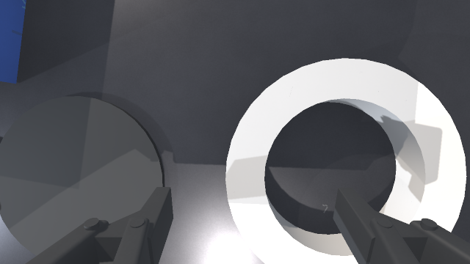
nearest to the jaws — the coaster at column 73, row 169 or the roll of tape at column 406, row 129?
It would be the roll of tape.
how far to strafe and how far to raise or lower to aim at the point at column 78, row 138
Jog 0.097 metres left and 0.015 metres up.
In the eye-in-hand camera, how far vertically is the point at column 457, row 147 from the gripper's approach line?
You need 0.021 metres up.
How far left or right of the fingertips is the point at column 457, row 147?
Looks like 0.096 metres right.
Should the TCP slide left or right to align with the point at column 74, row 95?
left
